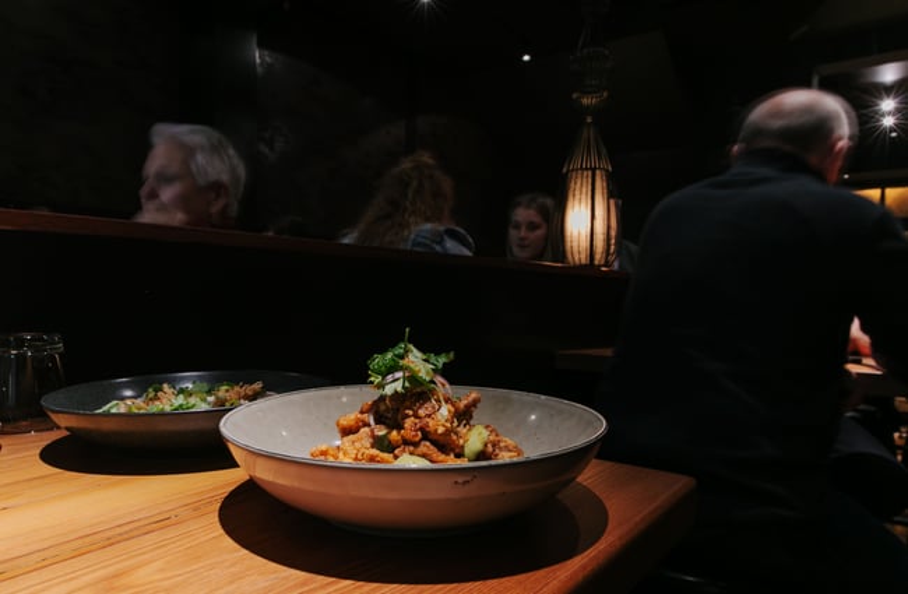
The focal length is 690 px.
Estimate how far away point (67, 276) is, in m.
0.752
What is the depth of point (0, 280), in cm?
71.3
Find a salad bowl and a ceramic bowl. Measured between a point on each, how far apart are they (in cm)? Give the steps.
Salad bowl: pixel (155, 425), depth ≈ 51.0 cm
Ceramic bowl: pixel (401, 485), depth ≈ 35.1 cm
Offset in the image plane ≈ 19.4 cm
Depth offset = 51.0 - 35.1 = 15.9 cm
Distance = sqrt(offset in the image plane^2 + depth offset^2) = sqrt(19.4^2 + 15.9^2) = 25.1 cm
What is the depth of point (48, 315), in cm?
74.2
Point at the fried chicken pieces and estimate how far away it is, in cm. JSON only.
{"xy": [414, 431], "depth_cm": 46.9}
